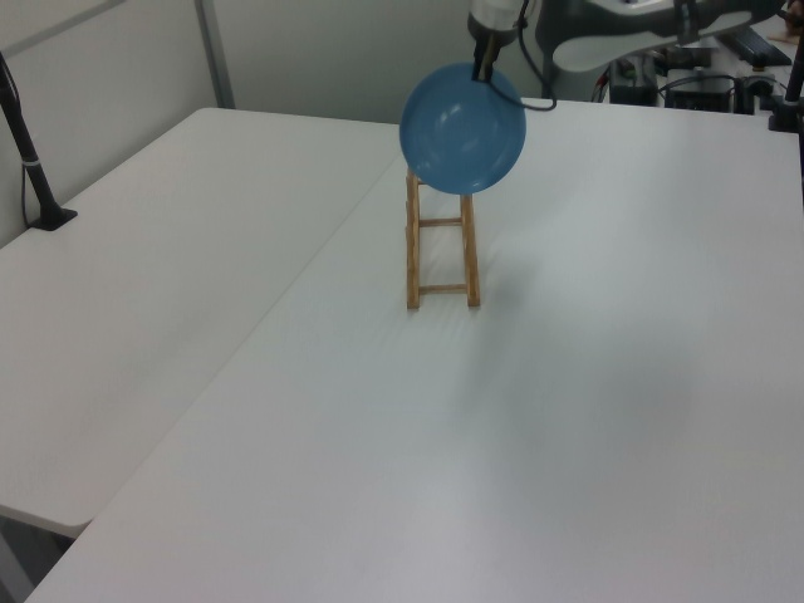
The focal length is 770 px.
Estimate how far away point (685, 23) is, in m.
0.820
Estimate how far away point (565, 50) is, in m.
0.861
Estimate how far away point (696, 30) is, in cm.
83.1
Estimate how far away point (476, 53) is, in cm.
109.9
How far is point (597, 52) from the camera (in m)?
0.858
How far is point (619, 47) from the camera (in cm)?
85.5
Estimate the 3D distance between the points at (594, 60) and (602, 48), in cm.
2.0
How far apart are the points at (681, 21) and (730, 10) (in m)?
0.049
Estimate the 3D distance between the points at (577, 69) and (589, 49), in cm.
4.0
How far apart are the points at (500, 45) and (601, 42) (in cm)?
21.8
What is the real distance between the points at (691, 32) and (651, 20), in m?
0.049
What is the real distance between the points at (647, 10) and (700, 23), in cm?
5.7
